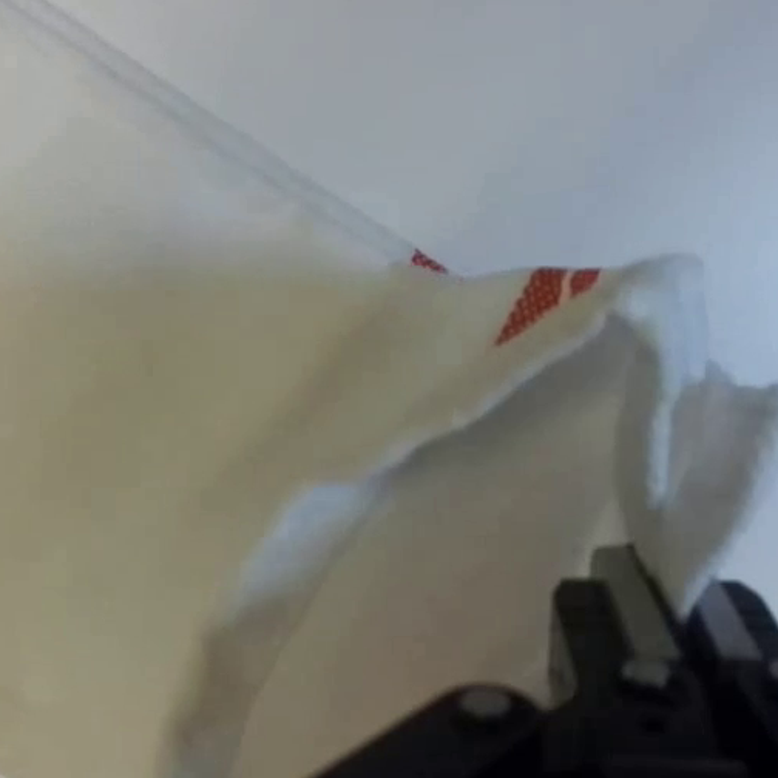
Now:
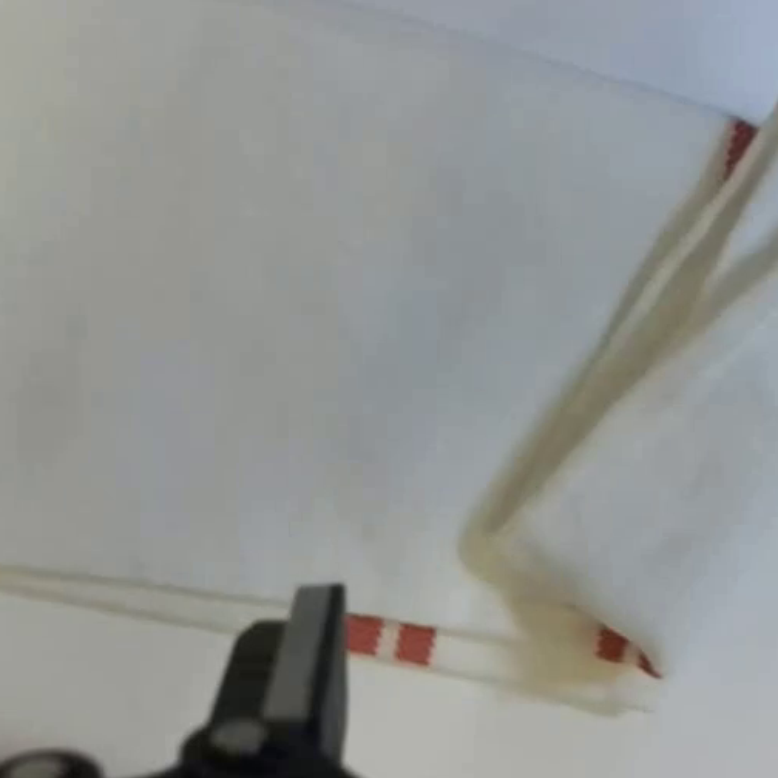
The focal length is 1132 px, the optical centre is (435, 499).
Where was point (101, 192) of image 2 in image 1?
[127, 279]
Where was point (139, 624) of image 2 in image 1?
[25, 703]
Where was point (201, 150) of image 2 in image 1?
[237, 270]
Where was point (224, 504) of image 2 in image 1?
[149, 609]
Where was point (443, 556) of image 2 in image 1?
hidden
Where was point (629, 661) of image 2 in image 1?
out of view
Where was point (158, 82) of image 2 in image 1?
[216, 195]
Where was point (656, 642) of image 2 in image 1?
out of view
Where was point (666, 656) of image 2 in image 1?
out of view
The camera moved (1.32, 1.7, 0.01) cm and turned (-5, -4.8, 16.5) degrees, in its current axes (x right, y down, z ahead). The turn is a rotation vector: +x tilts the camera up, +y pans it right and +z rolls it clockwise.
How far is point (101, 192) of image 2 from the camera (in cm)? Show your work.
In image 1: (127, 279)
Lens distortion: small
With the camera's turn undone = (127, 279) rotated by (5, 4.8, -16.5) degrees = (158, 265)
Shift in y = 265 - 192 = 73 px
Pixels from centre = 265 - 499 = -234 px
Depth = (focal length · move down - pixels from centre · move ahead) / shift = (1132 · 1.7 - (-234) · 0.01) / 73 = (1924.4 - (-2.34)) / 73 = 1926.74 / 73 = 26.4 cm
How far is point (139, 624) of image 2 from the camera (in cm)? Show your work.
In image 1: (25, 703)
Lens distortion: small
With the camera's turn undone = (25, 703) rotated by (5, 4.8, -16.5) degrees = (191, 690)
Shift in y = 690 - 624 = 66 px
Pixels from centre = 690 - 499 = 191 px
Depth = (focal length · move down - pixels from centre · move ahead) / shift = (1132 · 1.7 - 191 · 0.01) / 66 = (1924.4 - 1.91) / 66 = 1922.49 / 66 = 29.1 cm
